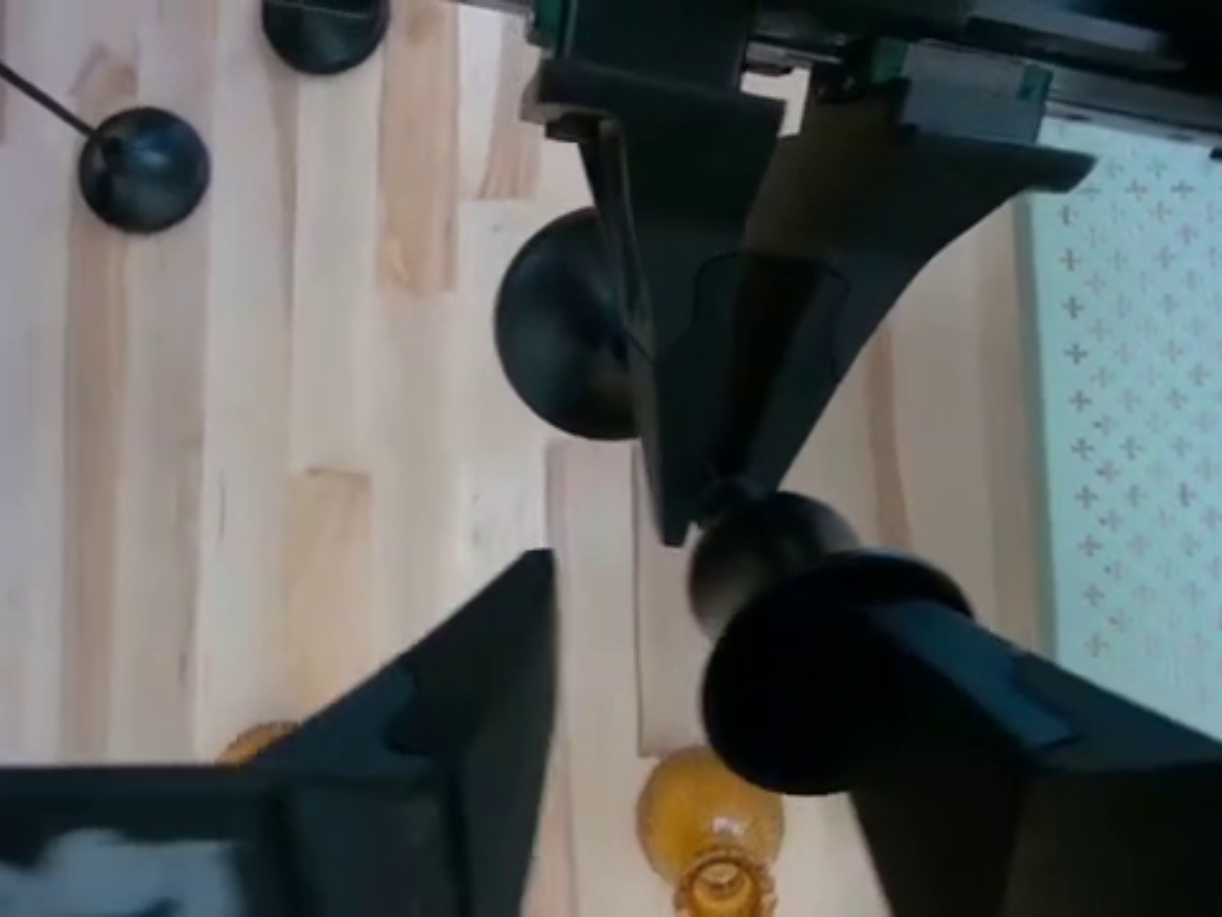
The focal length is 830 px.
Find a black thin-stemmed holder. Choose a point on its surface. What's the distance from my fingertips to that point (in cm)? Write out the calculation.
Where the fingertips would meet: pixel (693, 599), depth ≈ 10.9 cm
Black thin-stemmed holder: pixel (337, 39), depth ≈ 43.5 cm
Forward = object depth − fingertip depth = 43.5 − 10.9 = 32.6 cm
Right of the fingertips ≈ -15.6 cm
Down from the fingertips ≈ -24.0 cm
Distance = √(forward² + right² + down²) = √(32.6² + (-15.6)² + (-24.0)²) = 43.4 cm
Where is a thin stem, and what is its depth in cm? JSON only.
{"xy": [16, 80], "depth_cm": 40.8}
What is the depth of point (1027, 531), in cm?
40.6
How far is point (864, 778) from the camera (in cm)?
8.8
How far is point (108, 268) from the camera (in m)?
0.439
